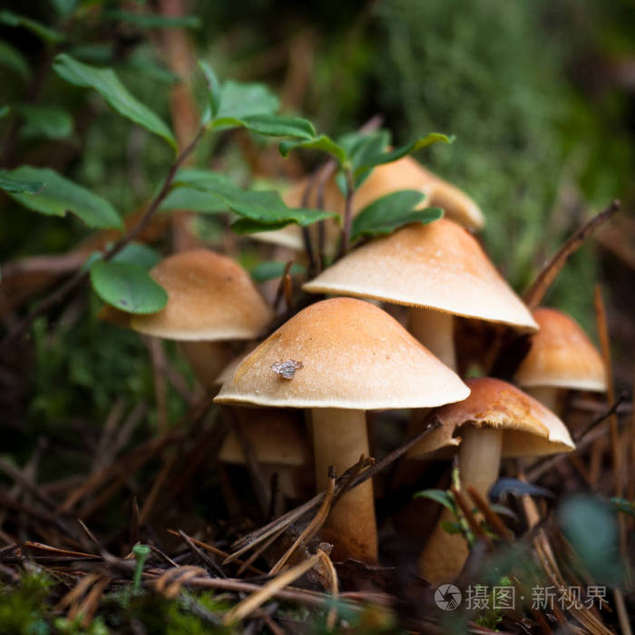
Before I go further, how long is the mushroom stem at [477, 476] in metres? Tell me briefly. 0.029 metres or so.
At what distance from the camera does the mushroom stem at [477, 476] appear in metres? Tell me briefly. Roughly 0.173 metres from the viewpoint.
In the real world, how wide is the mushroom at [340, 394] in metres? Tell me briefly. Just about 0.043 metres.
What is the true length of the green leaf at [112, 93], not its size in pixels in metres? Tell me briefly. around 0.026 metres
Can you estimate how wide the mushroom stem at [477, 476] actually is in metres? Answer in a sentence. I'd estimate 0.007 metres.
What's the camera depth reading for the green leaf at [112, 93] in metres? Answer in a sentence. It's 0.170 metres away.
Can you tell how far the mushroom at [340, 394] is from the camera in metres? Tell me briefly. Around 0.150 metres.
